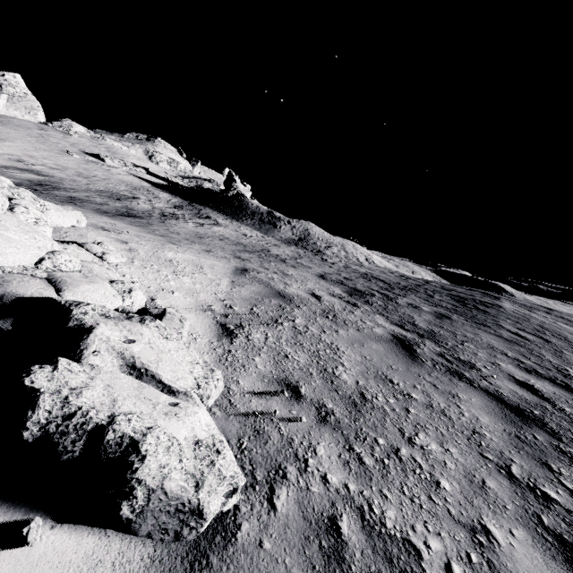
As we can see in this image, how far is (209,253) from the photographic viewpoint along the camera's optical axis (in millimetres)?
8500

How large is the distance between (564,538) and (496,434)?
109 centimetres

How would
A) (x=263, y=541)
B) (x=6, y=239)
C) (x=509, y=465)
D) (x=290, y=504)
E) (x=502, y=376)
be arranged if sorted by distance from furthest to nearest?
(x=502, y=376)
(x=509, y=465)
(x=6, y=239)
(x=290, y=504)
(x=263, y=541)

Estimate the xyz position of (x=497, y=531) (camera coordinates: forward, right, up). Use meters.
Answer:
(2.01, 1.48, -1.72)

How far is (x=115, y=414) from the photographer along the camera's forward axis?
1523mm

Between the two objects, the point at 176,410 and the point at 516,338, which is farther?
the point at 516,338

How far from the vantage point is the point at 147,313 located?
11.1 ft

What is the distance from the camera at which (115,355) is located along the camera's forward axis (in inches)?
77.2

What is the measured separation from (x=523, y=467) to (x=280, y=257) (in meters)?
12.1

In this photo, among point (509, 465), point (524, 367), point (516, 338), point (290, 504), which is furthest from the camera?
point (516, 338)

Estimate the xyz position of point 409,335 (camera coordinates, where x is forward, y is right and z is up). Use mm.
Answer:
(5812, 2498, -990)

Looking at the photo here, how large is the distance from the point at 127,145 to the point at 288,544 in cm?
5531

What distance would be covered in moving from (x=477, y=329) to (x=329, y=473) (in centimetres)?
704

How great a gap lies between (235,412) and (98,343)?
1.23 m

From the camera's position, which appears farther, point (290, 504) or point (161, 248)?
point (161, 248)

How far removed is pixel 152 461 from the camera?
1.46 meters

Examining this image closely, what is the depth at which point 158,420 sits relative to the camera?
165cm

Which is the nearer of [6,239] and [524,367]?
[6,239]

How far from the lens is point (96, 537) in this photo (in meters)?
1.38

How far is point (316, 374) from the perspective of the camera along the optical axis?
3.39m

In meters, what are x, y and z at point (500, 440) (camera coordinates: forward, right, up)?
(3.03, 2.27, -1.63)

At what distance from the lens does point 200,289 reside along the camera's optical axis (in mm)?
4848

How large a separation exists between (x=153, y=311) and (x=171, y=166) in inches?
2026
